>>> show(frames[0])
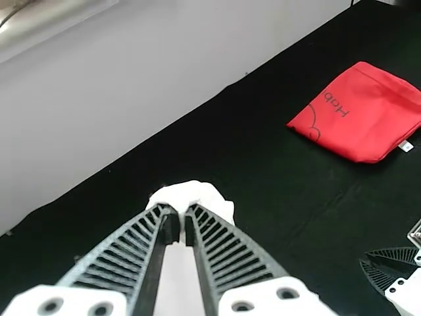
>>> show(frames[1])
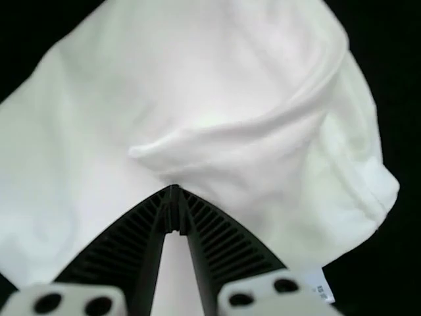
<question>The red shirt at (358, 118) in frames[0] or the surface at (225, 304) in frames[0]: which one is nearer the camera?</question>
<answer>The surface at (225, 304) in frames[0], it seems.</answer>
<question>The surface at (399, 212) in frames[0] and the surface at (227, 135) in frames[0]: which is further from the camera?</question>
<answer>the surface at (227, 135) in frames[0]</answer>
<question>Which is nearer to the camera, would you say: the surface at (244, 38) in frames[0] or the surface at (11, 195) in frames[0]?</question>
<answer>The surface at (11, 195) in frames[0] is the nearer one.</answer>
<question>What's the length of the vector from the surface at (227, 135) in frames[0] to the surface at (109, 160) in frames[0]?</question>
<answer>roughly 247 mm</answer>
